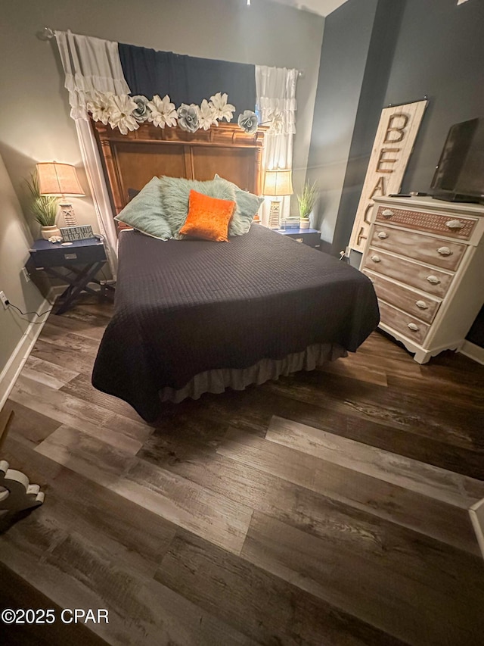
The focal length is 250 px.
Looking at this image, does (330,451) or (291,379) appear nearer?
(330,451)

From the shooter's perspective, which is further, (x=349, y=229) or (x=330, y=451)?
(x=349, y=229)

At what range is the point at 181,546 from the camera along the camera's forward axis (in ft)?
3.20

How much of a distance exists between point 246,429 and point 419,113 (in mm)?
2884

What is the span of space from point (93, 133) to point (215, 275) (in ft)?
7.26

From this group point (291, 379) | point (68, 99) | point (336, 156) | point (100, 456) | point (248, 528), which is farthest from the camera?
point (336, 156)

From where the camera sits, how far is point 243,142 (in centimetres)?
283

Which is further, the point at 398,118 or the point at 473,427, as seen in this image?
the point at 398,118

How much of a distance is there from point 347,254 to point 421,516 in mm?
2722

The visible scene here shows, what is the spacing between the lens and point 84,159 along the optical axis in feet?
8.04

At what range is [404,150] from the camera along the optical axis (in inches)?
89.7

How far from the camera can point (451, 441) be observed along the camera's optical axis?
1.35m

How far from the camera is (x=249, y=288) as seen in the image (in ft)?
4.24

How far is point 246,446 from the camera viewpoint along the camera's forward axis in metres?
1.32

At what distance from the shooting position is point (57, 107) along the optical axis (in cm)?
226

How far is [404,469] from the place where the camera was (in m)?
1.23

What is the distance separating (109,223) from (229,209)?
1.41 meters

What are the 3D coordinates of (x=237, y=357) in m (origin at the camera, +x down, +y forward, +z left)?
(0.19, 1.37, 0.03)

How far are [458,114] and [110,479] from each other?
10.9ft

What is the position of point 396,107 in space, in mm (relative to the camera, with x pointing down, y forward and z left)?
(-1966, 2293, -1415)

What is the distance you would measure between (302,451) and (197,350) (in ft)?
2.49

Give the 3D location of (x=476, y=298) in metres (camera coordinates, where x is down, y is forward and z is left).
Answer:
(-0.18, 1.76, -1.65)

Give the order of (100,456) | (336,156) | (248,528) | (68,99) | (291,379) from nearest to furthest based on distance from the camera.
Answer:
(248,528)
(100,456)
(291,379)
(68,99)
(336,156)
